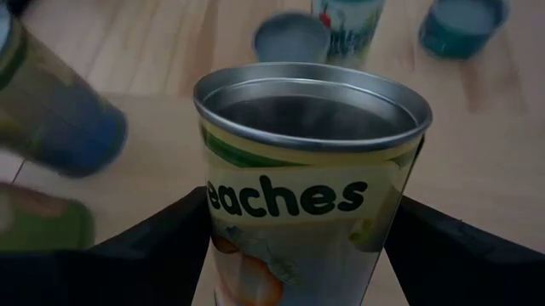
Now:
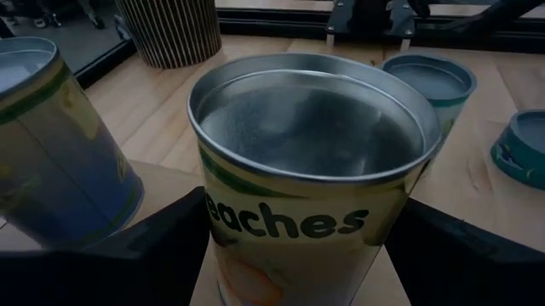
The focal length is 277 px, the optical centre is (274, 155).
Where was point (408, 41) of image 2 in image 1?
out of view
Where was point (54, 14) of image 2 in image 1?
out of view
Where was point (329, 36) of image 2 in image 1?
out of view
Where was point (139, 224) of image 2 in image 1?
on the gripper
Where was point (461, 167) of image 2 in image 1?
[392, 49]
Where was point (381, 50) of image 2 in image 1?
out of view
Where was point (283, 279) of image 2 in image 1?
moved
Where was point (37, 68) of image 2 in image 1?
[1, 34]
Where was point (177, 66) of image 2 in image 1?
out of view
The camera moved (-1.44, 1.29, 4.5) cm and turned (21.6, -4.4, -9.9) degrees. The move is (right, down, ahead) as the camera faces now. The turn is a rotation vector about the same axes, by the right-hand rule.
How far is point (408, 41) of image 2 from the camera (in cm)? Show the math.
Same point in image 1: out of view, so can't triangulate
Estimated depth ~ 38.7 cm
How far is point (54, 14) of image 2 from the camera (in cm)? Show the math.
Same point in image 1: out of view, so can't triangulate
Estimated depth ~ 295.4 cm
